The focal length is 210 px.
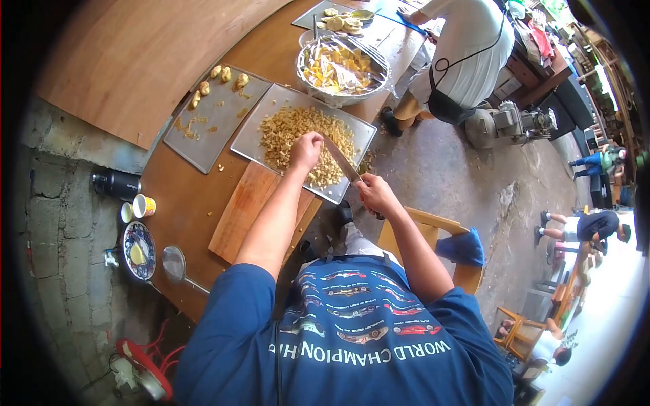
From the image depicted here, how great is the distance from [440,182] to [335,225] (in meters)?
0.97

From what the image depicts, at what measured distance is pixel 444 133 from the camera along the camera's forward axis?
5.260ft

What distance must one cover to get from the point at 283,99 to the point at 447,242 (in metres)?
1.06

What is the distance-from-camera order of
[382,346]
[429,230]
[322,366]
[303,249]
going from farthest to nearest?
[303,249] → [429,230] → [382,346] → [322,366]

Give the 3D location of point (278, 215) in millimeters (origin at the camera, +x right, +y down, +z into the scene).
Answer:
(-114, 24, 415)

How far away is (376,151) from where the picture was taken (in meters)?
1.58

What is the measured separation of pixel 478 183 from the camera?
166.3 centimetres

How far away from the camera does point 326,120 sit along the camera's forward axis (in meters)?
0.72

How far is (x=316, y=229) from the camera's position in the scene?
5.007 feet

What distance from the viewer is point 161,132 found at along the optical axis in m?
0.67

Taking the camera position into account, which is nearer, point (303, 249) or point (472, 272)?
point (472, 272)

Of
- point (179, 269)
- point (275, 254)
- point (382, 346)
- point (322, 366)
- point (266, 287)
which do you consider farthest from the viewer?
point (179, 269)

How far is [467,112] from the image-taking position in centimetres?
74.5

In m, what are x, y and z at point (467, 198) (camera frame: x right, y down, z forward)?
(1.227, -0.046, 1.634)

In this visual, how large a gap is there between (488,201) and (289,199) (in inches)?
81.50

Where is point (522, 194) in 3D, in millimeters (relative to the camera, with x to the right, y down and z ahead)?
(2399, -115, 1849)

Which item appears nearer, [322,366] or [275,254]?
[322,366]

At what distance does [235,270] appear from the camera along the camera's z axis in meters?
0.31

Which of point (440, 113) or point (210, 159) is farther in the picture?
point (440, 113)

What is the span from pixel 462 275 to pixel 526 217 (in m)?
2.09

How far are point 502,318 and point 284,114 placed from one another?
9.908 feet

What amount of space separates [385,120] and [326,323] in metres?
1.64

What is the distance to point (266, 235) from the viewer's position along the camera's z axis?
0.37 meters
